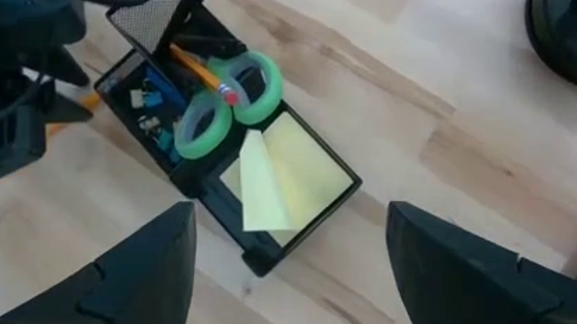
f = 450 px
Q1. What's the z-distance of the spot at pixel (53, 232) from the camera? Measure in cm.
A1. About 38.8cm.

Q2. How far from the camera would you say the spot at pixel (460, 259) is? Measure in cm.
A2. About 7.9cm.

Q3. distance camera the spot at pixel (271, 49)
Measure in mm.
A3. About 397mm.

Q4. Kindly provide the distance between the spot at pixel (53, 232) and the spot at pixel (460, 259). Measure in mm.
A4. About 391mm.

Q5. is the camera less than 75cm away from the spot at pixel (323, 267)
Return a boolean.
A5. True

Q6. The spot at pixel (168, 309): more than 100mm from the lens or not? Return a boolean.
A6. False

